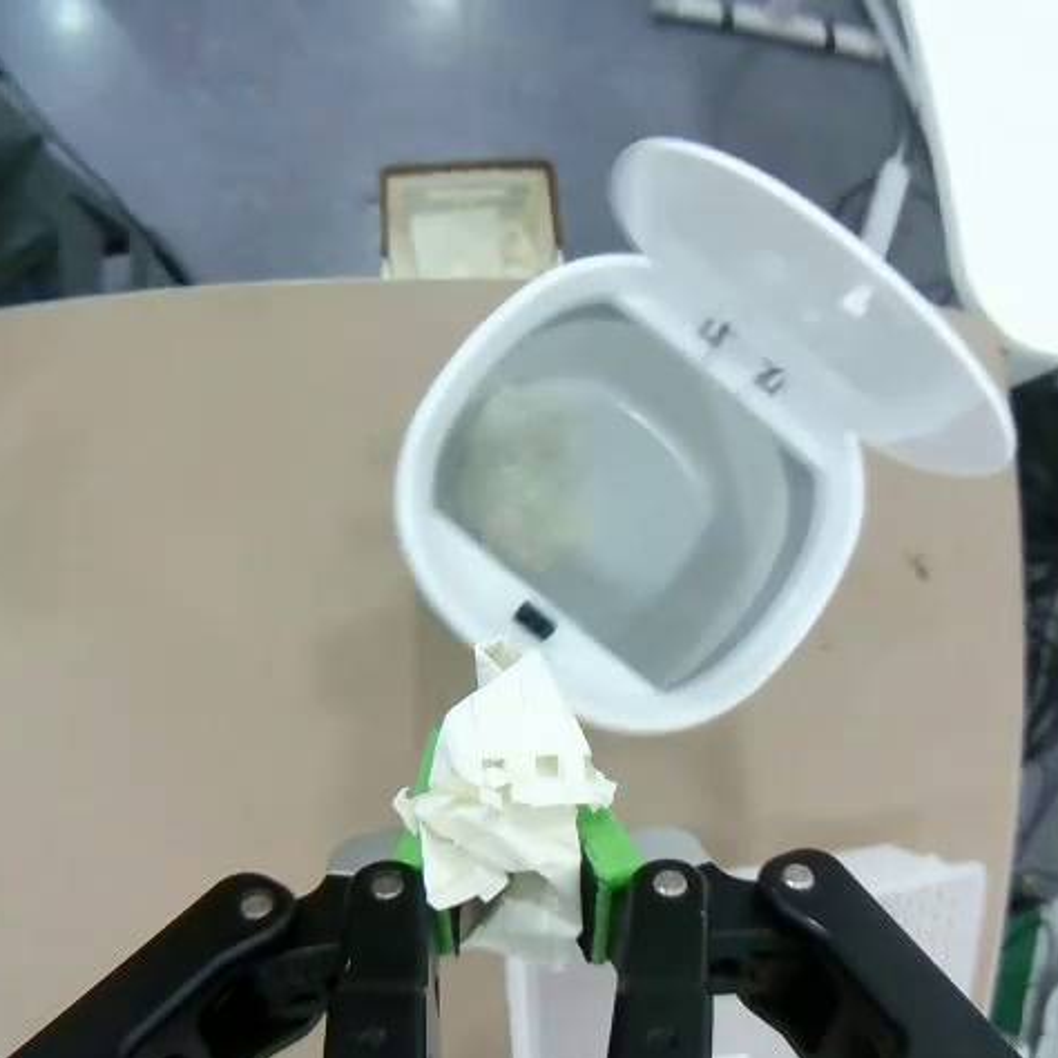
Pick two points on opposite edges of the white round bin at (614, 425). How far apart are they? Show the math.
Actual size ≈ 13.2 cm
Opposite edges: (501, 305), (833, 586)
Apparent size = √((833 − 501)² + (586 − 305)²) = 435 px
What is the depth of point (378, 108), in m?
1.286
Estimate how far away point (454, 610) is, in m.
0.225
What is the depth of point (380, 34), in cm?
129.3
